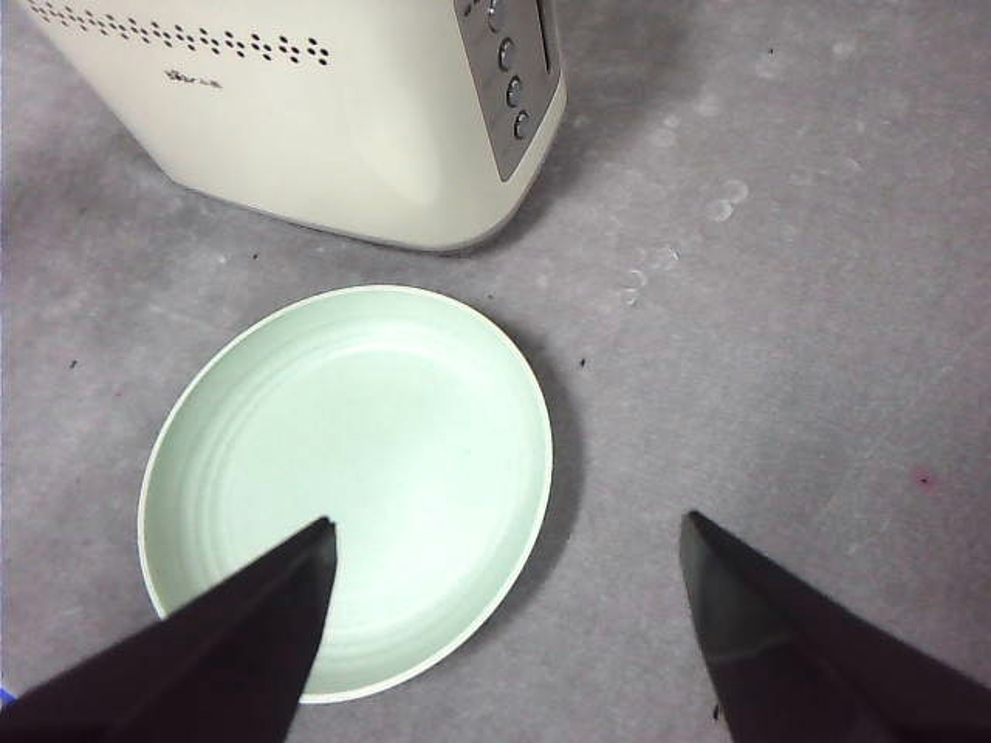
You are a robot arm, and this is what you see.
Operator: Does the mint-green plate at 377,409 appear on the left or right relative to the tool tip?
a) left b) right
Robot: a) left
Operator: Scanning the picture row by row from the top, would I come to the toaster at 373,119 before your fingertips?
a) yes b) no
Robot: a) yes
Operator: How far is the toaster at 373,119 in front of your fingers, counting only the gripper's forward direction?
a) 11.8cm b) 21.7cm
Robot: b) 21.7cm
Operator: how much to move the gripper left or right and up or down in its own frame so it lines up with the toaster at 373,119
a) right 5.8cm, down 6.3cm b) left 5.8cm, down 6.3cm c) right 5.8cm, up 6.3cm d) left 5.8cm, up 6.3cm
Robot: d) left 5.8cm, up 6.3cm
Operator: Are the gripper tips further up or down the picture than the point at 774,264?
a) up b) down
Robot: b) down
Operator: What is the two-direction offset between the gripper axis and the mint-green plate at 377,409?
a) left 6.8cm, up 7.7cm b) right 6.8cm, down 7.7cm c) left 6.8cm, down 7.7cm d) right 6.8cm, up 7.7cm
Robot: c) left 6.8cm, down 7.7cm
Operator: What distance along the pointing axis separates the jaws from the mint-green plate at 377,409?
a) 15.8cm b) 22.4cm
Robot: b) 22.4cm
